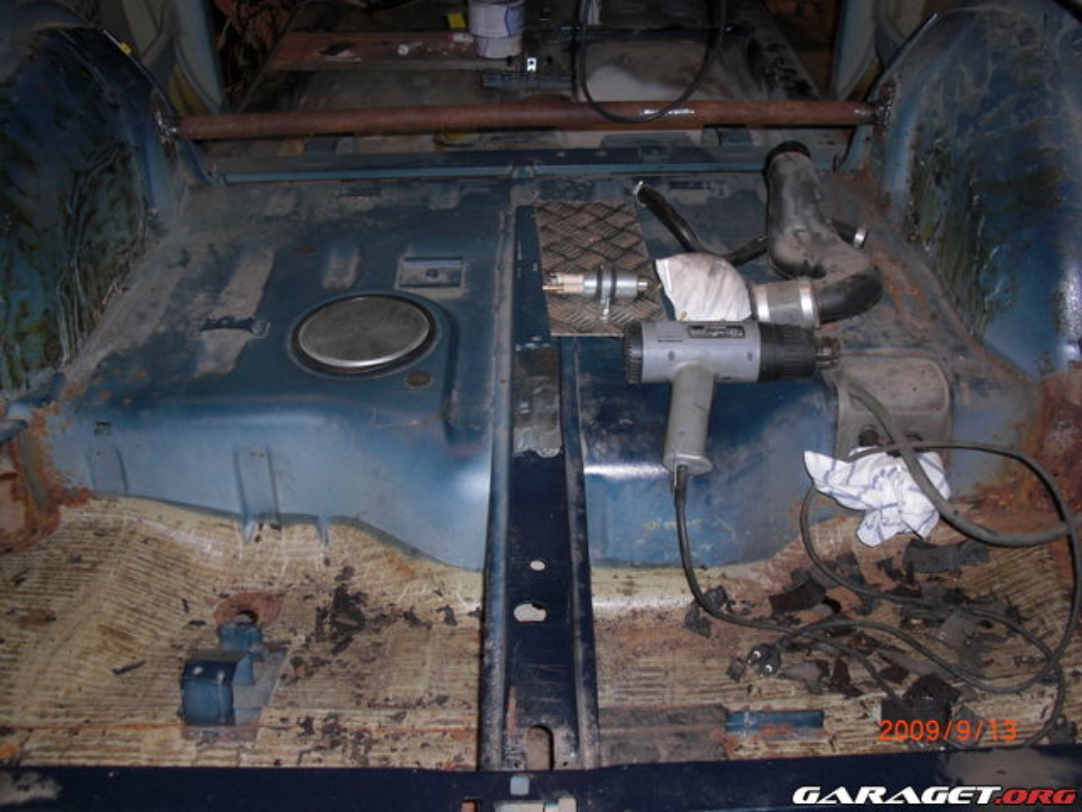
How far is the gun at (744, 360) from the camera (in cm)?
122.4
